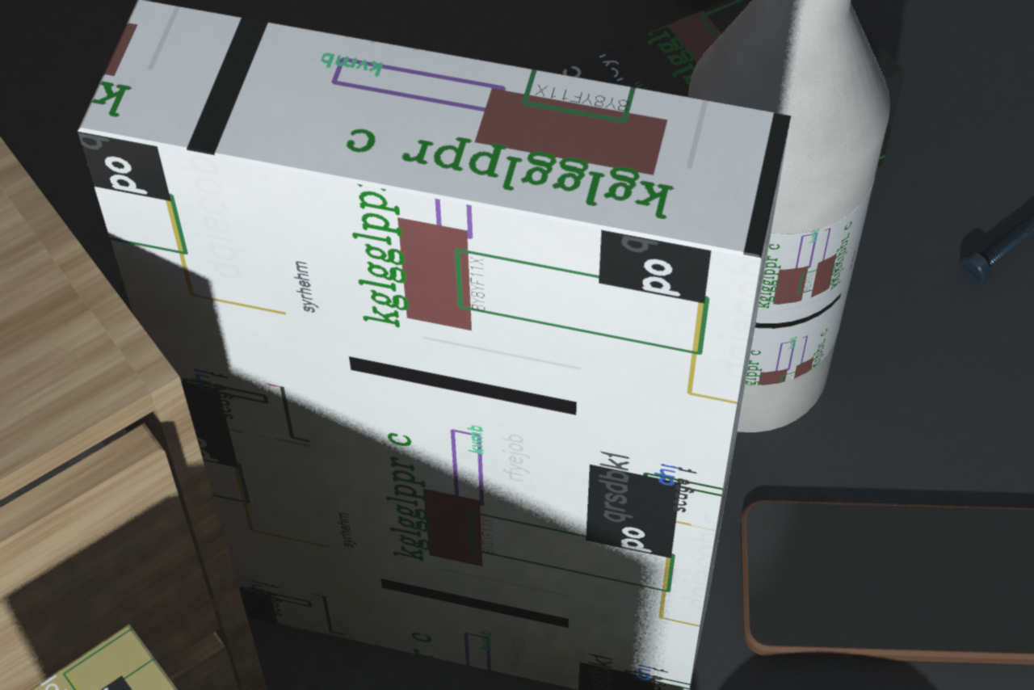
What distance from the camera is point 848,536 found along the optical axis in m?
0.847

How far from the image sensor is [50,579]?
23.02 inches

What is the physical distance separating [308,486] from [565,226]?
0.210m

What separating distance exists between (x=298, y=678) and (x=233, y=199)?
0.993ft

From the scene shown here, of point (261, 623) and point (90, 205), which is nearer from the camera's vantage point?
point (261, 623)

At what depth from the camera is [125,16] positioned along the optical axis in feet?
3.356

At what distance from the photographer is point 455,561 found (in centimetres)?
74.6

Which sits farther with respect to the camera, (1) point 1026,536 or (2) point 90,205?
(2) point 90,205

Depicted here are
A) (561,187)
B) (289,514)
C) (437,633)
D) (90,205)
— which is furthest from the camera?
(90,205)

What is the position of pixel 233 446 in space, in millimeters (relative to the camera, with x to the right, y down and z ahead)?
(-101, 36, 710)

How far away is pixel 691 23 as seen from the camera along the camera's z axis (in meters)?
0.925

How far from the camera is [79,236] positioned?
0.947 meters

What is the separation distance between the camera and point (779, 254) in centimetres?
77.1

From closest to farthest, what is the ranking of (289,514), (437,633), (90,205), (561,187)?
(561,187) → (289,514) → (437,633) → (90,205)

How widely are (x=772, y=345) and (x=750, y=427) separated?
6.7cm

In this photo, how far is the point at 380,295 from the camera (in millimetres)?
604

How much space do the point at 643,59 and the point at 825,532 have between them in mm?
234

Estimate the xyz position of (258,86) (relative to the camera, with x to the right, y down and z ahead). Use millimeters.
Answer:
(-75, -75, 577)

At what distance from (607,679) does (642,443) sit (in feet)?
0.629

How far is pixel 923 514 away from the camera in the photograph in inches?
33.58

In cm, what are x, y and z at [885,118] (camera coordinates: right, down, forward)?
(13.8, -8.5, 74.1)

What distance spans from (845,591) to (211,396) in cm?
29.9
